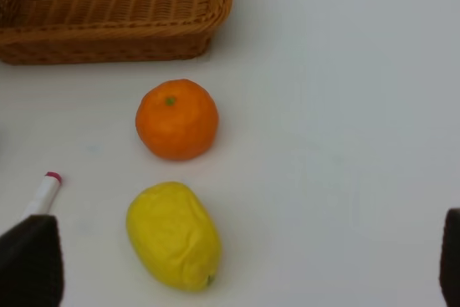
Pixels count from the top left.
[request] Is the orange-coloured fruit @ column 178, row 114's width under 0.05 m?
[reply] No.
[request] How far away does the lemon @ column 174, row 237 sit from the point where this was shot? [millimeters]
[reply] About 345 mm.
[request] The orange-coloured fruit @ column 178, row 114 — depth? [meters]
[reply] About 0.417 m.
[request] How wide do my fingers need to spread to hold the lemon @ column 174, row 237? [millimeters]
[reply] About 55 mm.
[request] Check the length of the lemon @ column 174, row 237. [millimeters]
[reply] About 81 mm.
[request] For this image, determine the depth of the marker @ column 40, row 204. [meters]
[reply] About 0.424 m.
